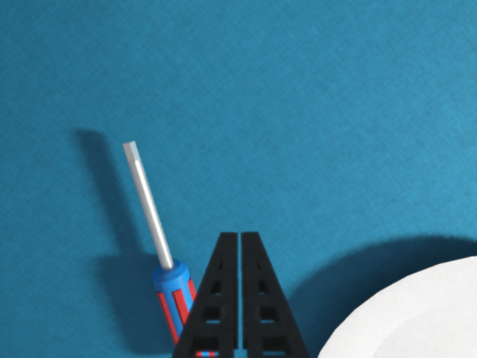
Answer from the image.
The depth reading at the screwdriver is 189 mm.
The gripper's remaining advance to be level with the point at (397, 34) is 100 mm.
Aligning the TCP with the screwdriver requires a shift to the left.
